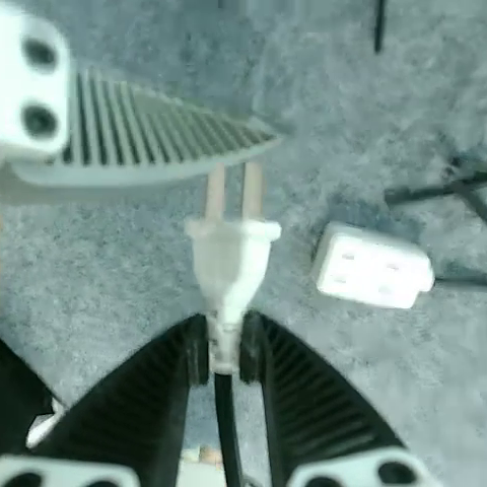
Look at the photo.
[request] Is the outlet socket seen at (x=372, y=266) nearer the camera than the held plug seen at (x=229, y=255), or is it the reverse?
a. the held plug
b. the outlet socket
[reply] a
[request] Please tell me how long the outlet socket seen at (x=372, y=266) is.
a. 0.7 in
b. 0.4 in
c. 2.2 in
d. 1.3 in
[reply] c
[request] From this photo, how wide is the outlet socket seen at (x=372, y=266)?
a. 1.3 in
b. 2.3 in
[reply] a
